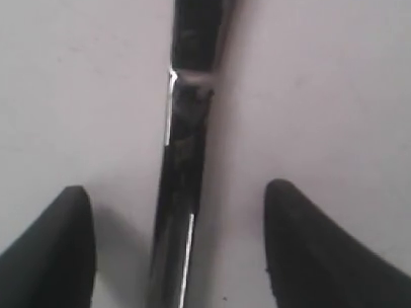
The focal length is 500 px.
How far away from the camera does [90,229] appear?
0.391 feet

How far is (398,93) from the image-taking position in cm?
12.5

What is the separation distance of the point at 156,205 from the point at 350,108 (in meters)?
0.054

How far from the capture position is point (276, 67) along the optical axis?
12.2cm

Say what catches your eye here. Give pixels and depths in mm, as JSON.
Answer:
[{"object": "slim steel utensil", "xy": [189, 140], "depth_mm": 122}]

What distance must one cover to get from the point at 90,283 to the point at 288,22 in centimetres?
7.9

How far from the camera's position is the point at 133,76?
0.121 m

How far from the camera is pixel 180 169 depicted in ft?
0.406

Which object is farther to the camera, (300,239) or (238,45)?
(238,45)

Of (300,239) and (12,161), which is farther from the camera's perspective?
(12,161)

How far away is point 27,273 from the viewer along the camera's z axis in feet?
0.281

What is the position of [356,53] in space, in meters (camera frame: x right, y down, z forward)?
(0.036, -0.024, 0.122)

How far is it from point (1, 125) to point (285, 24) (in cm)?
7.4

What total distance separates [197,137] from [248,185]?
1.9cm

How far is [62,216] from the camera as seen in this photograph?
10.6 cm

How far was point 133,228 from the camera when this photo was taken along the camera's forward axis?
13.2 centimetres

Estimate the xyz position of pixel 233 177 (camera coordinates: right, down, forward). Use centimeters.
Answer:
(0.7, 0.6, 12.9)
